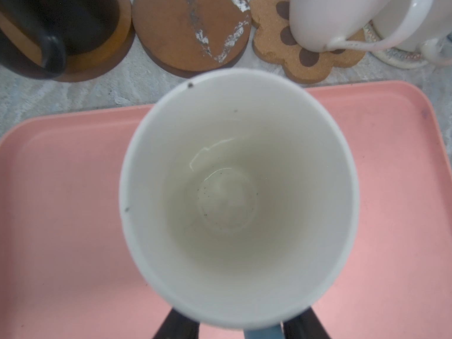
> Where's the paw-print coaster at (308, 67) relative to the claw, left or right?
Right.
> From the jaws, how far left or right is the pink tray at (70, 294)?
Left by 12.5 cm.
> Estimate the distance from the fingertips to the bare brown coaster at (192, 28).
19.9 cm.
> tcp to the paw-print coaster at (308, 67) along the approach axis, how far
15.7 cm.
> the white mug at (239, 200) less than 5 cm from the end effector fingertips
No.
